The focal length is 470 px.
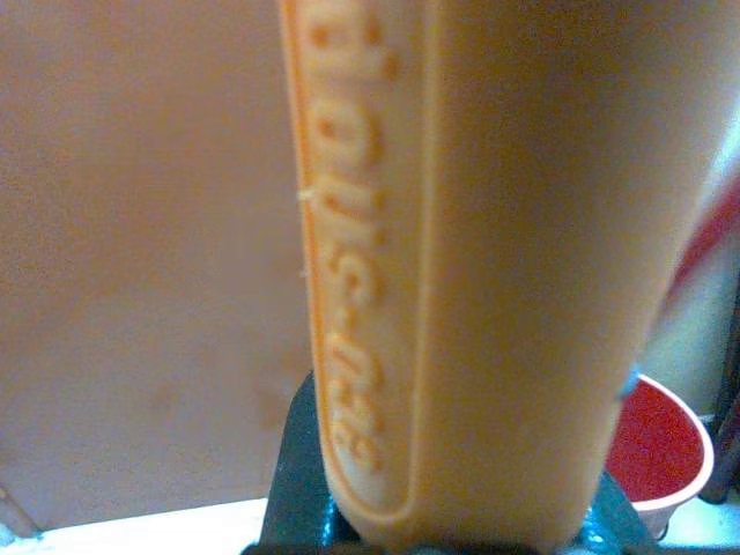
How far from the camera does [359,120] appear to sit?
0.049 metres

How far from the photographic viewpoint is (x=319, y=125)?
0.052m

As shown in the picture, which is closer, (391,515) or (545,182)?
(545,182)

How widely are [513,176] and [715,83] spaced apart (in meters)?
0.020

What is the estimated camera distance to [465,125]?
0.145 ft

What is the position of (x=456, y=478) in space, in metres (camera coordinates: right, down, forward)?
(0.011, 0.026, 0.062)

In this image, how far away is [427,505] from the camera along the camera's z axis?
0.210 ft

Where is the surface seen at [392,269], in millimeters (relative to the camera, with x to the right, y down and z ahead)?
(2, -1, 54)

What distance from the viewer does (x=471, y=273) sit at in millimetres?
49

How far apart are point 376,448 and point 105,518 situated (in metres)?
1.039

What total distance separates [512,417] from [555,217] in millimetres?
25

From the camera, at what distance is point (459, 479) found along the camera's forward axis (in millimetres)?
61

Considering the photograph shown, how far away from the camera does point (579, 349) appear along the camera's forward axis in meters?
0.052

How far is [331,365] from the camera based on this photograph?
66 mm

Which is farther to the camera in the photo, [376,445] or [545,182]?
[376,445]

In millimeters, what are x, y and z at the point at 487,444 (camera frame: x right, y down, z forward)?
(14, 21, 59)

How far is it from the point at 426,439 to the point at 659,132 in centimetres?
4.3

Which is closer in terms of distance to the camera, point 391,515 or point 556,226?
point 556,226

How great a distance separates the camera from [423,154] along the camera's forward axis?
0.046 m
